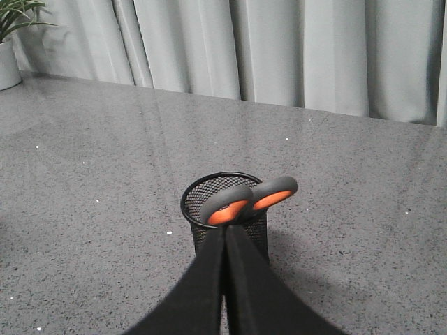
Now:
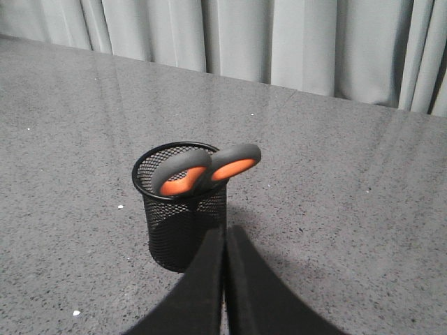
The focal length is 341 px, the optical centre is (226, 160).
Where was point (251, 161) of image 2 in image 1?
[289, 192]
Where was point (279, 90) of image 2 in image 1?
[313, 113]
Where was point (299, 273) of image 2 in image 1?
[341, 295]
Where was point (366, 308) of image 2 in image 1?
[408, 329]
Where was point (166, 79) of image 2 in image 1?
[204, 109]
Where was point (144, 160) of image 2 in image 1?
[191, 191]
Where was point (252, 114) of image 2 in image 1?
[287, 139]
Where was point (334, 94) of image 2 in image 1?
[369, 114]
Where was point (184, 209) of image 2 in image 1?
hidden
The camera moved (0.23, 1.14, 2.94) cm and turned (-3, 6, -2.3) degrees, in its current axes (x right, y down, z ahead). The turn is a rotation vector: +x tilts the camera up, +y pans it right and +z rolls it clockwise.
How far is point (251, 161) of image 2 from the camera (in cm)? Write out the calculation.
Same point in image 1: (289, 192)
Lens distortion: small
With the camera's turn undone = (289, 192) rotated by (3, -6, 2.3) degrees = (252, 175)
Disparity in y = 175 - 161 = 14 px
Pixels from centre = 175 - 160 = 15 px
Depth = (focal length * move down - pixels from centre * move ahead) / disparity = (341 * 1.14 - 15 * 2.94) / 14 = (388.74 - 44.1) / 14 = 344.64 / 14 = 24.6 cm
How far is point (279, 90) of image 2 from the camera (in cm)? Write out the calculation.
Same point in image 1: (313, 113)
Lens distortion: small
With the camera's turn undone = (313, 113) rotated by (3, -6, 2.3) degrees = (279, 99)
Disparity in y = 99 - 90 = 9 px, too small to triangulate
Depth by eye: about 68.7 cm
